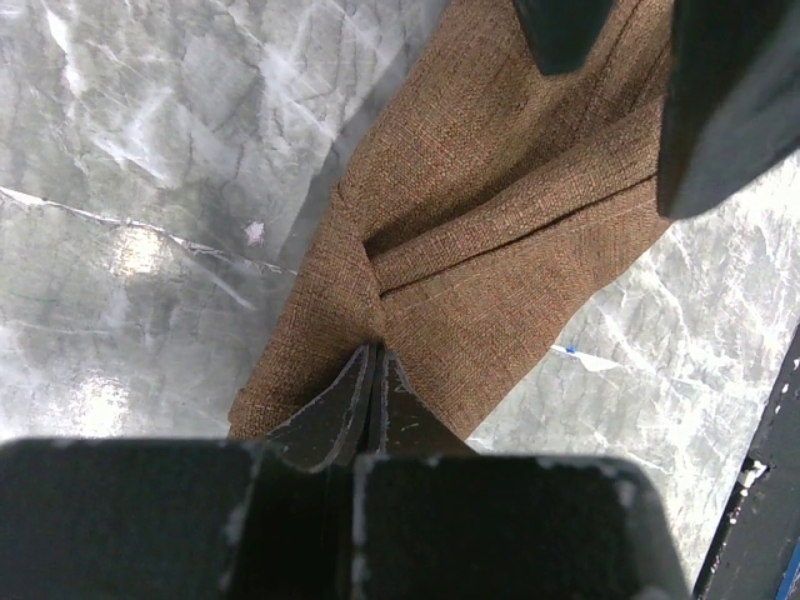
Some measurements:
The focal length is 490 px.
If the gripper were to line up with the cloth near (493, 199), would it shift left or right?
right

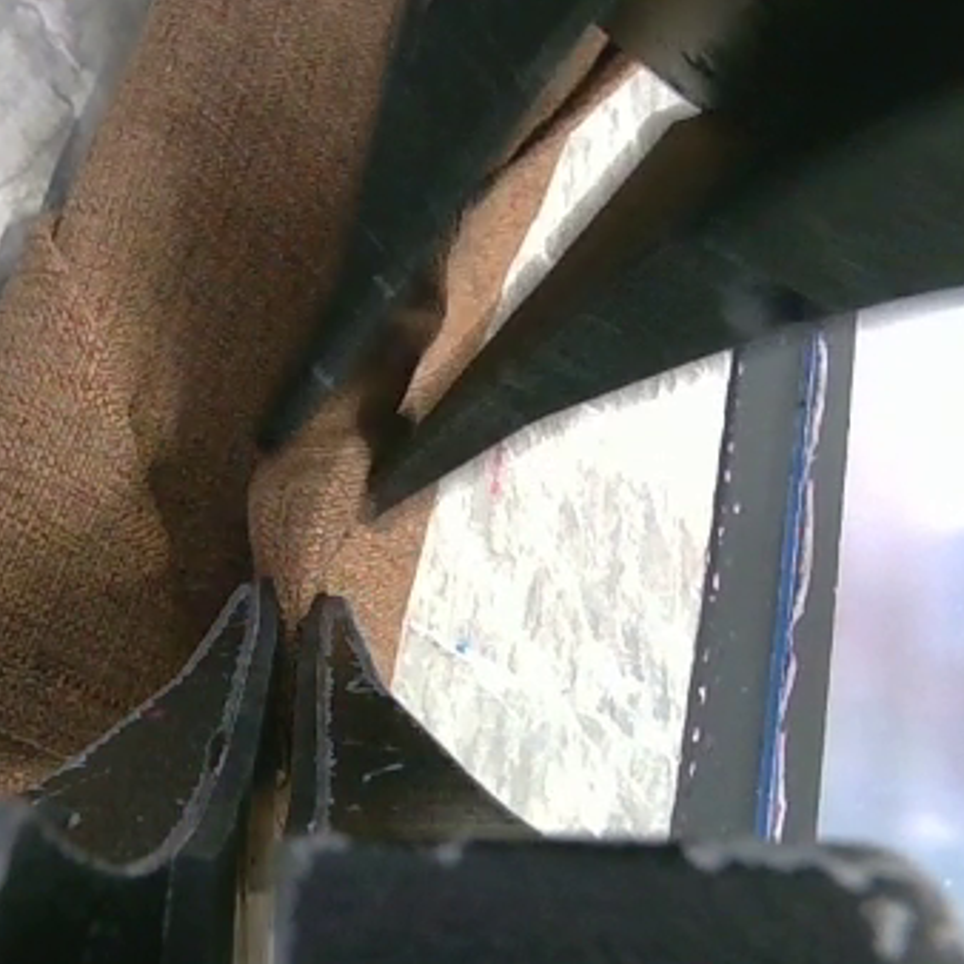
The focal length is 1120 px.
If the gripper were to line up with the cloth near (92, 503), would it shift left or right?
left

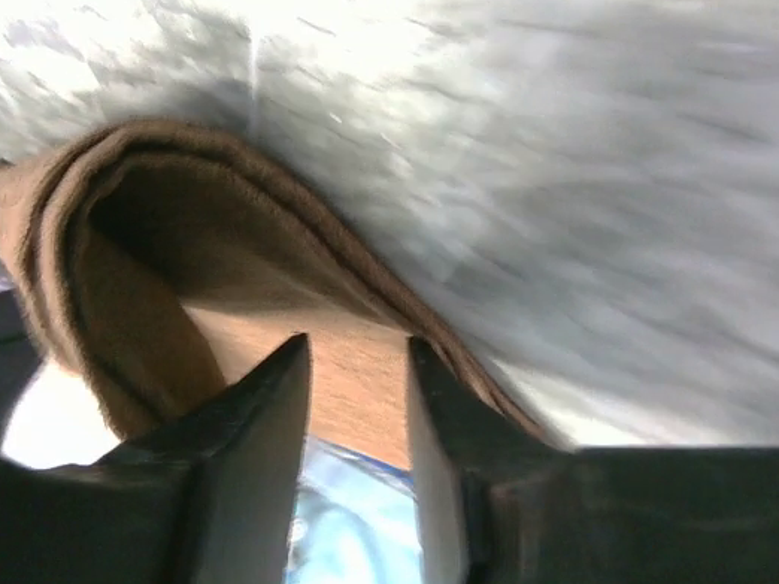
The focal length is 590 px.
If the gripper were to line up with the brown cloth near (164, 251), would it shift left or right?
left

